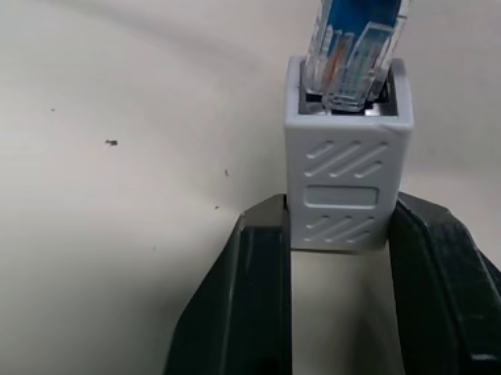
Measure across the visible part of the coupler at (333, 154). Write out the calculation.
Real size ≈ 1.9 cm
Edge pixels: (285, 154), (405, 156)
Apparent size = √((405 − 285)² + (156 − 154)²) = 120 px
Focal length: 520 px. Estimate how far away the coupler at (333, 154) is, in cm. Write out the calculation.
Depth = focal length × real size / apparent size = 520 × 1.9 / 120 = 8.2 cm
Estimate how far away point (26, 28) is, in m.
0.16
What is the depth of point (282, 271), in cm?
7.3
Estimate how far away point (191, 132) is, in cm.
12.9
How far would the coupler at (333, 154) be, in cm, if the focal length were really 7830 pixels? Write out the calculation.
Depth = focal length × real size / apparent size = 7830 × 1.9 / 120 = 124.0 cm
